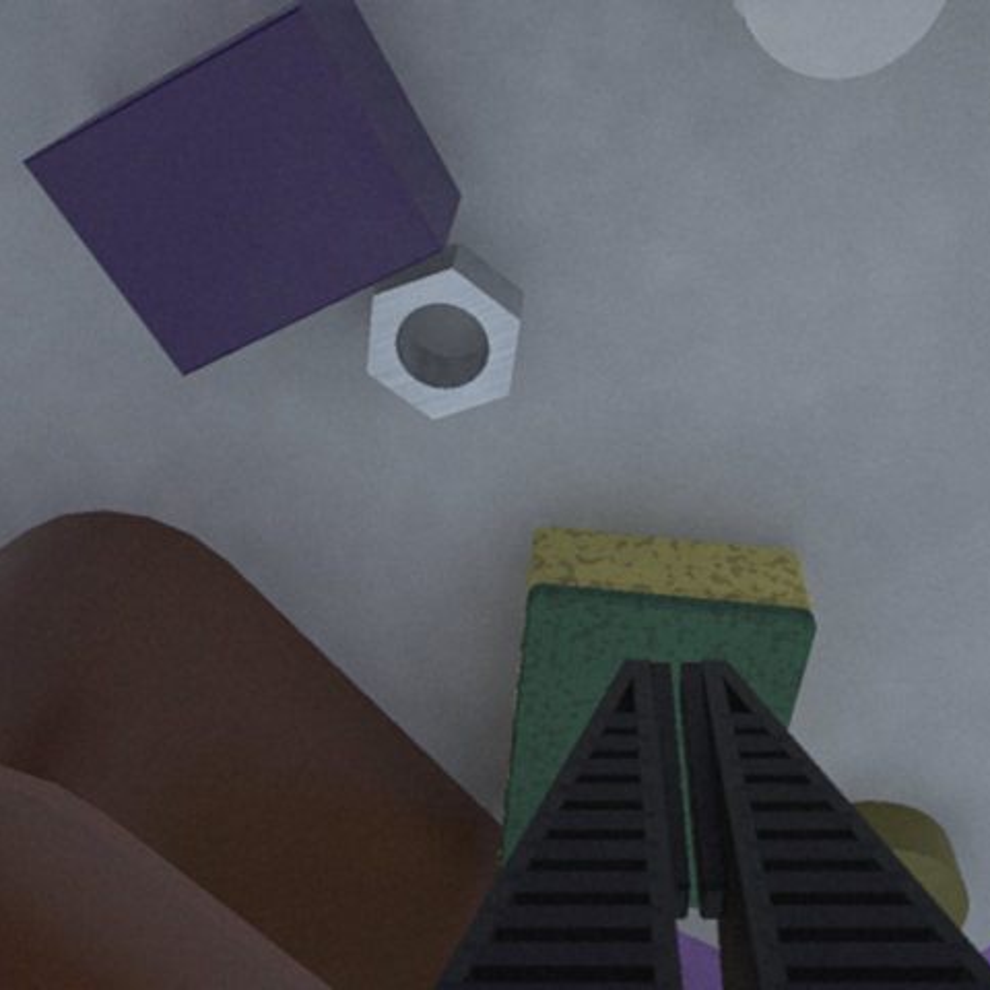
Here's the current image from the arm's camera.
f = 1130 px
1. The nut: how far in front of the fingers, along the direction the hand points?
Roughly 139 millimeters
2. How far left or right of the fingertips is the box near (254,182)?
Left by 72 millimeters
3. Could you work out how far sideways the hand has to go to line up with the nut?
Left by 47 millimeters
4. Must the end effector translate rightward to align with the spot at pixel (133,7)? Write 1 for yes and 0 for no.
0
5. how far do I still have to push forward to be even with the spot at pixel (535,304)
Roughly 148 millimeters
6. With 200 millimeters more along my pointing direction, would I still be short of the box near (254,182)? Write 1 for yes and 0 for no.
0
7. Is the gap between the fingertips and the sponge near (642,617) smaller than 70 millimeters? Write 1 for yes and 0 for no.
0
